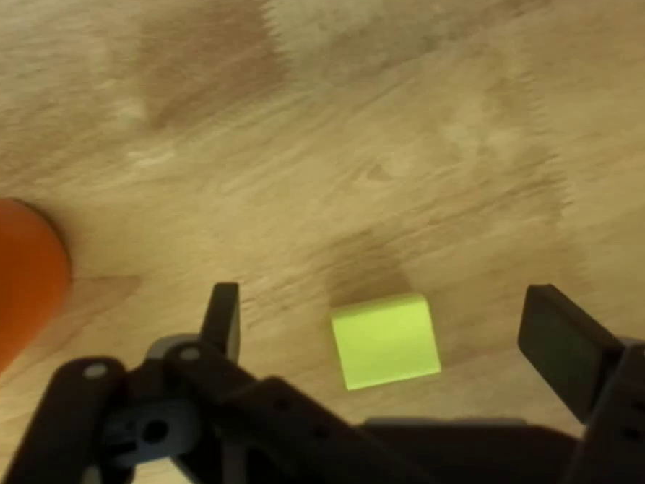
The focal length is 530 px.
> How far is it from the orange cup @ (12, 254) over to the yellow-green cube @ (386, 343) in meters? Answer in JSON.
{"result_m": 0.126}
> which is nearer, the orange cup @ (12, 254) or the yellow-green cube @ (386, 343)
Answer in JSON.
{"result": "orange cup"}
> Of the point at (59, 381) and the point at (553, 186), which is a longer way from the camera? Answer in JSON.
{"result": "point at (553, 186)"}
